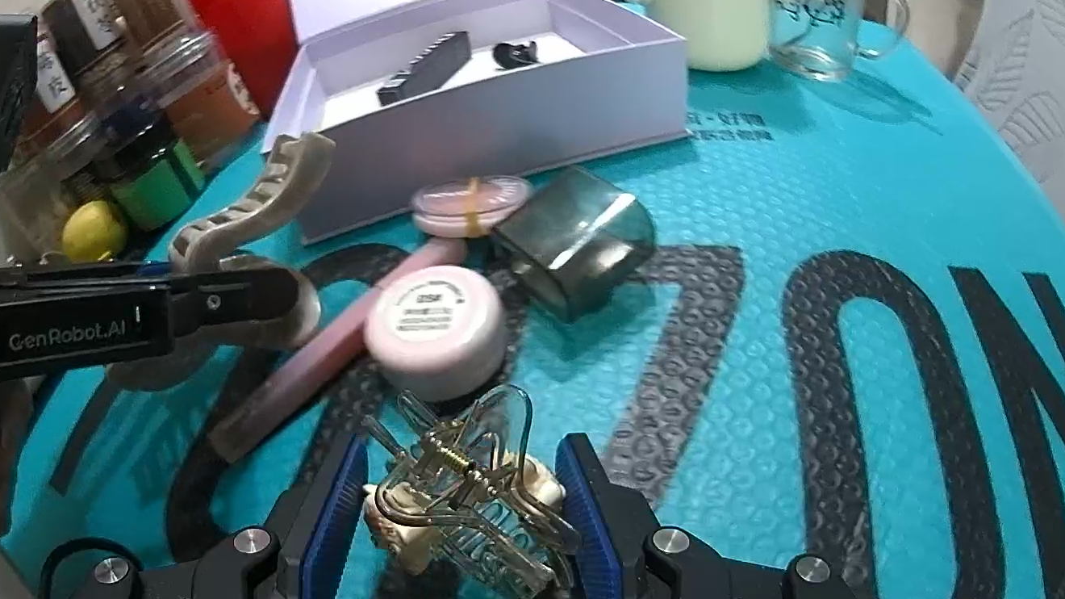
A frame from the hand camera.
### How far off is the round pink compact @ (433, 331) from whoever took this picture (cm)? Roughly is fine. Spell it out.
sixteen centimetres

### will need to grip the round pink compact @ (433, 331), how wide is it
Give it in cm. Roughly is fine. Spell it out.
five centimetres

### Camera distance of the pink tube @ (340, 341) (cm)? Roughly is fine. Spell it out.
nineteen centimetres

